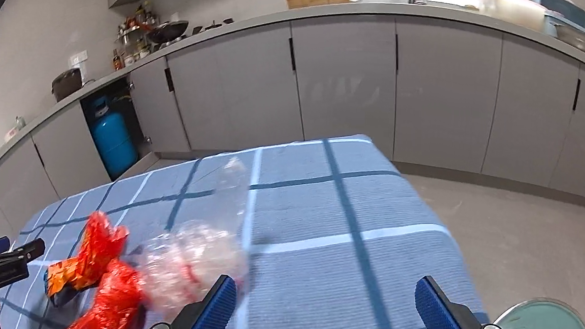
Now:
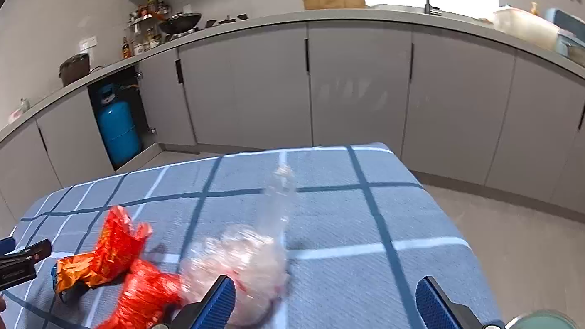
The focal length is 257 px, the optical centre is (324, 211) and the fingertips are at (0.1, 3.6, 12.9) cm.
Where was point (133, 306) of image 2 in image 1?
[107, 303]
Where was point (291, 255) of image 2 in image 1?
[256, 250]
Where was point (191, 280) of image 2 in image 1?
[148, 273]
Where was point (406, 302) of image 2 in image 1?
[371, 294]
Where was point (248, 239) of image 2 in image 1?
[202, 233]
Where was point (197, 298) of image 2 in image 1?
[153, 291]
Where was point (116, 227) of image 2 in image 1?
[95, 230]
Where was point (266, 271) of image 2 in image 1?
[220, 265]
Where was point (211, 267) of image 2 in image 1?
[165, 261]
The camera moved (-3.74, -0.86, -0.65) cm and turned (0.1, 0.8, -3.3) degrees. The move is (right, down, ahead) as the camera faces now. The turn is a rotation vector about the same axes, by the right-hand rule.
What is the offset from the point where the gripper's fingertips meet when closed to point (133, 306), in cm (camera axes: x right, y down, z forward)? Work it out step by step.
Same point in image 1: (107, 303)
Lens distortion: too large to triangulate
Depth by eye ~ 15.0 cm
Right of the camera ~ -15.0 cm
Down from the camera ~ 7.5 cm
From the fingertips = (right, down, depth) - fingertips = (-15.0, 7.5, 15.0) - (0.1, 3.6, 12.9) = (-15.1, 3.9, 2.1) cm
Is that point where the fingertips would close? no
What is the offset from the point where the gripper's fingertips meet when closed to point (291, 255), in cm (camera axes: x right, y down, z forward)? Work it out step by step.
Same point in image 1: (256, 250)
Lens distortion: small
With the camera's turn undone = (256, 250) rotated by (-0.1, -0.8, 3.3) degrees = (250, 247)
Disparity in x = 250 - 291 = -41 px
Pixels from centre = 250 - 324 = -74 px
Depth = (focal length * move right - pixels from centre * move ahead) / disparity = (257 * (-3.74) - (-74) * (-0.65)) / (-41) = (-961.18 - 48.1) / (-41) = -1009.28 / (-41) = 24.6 cm
Right of the camera = (x - centre x) * depth / focal length = (291 - 324) * 24.6 / 257 = -3.2 cm
Down from the camera = (y - centre y) * depth / focal length = (255 - 211) * 24.6 / 257 = 4.2 cm
From the fingertips = (right, down, depth) - fingertips = (-3.2, 4.2, 24.6) - (0.1, 3.6, 12.9) = (-3.3, 0.6, 11.7) cm
Is that point where the fingertips would close? no
